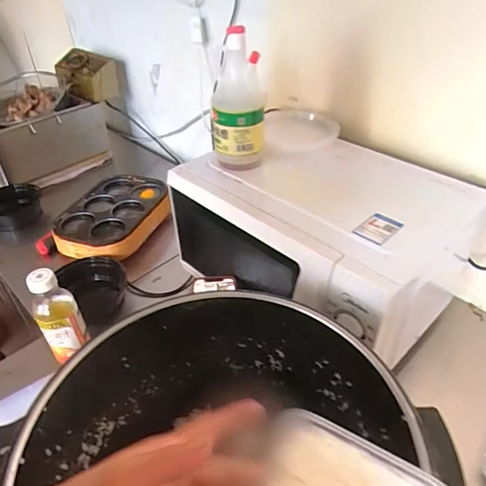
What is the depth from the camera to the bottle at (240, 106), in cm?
66.3
